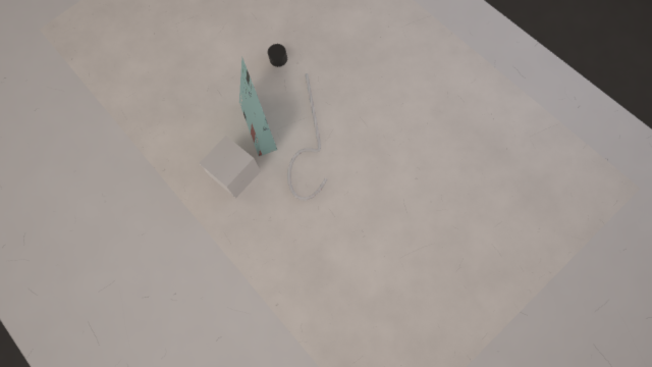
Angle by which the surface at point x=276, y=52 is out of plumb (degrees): 89
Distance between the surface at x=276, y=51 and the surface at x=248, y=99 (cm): 9
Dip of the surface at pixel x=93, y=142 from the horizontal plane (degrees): 0
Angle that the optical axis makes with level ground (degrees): 71
